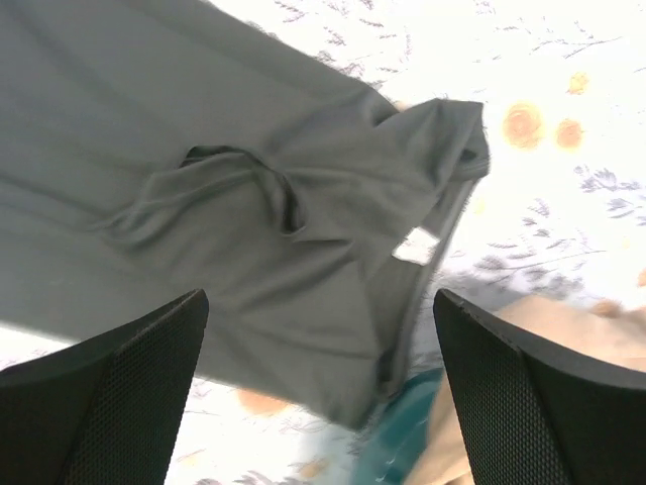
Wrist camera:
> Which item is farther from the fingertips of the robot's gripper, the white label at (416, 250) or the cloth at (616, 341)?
cloth
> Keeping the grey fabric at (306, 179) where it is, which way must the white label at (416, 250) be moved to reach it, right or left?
left
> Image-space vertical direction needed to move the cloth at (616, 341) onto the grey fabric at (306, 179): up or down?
up
